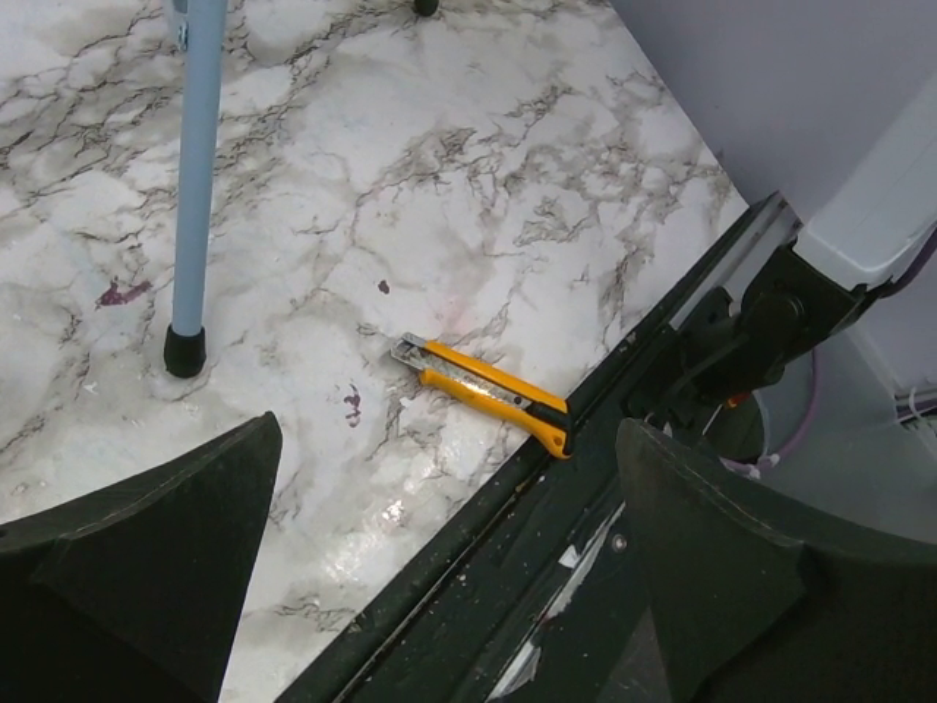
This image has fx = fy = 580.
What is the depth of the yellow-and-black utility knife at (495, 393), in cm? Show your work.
Actual size ~ 13.5 cm
Edges: (398, 339), (571, 435)
Size in pixels = sqrt((571 - 398)**2 + (435 - 339)**2) = 198 px
Distance from the camera = focal length * actual size / size in pixels = 580 * 13.5 / 198 = 39.5 cm
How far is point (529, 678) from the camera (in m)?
0.341
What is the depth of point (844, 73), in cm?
56.6
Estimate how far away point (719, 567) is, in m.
0.089
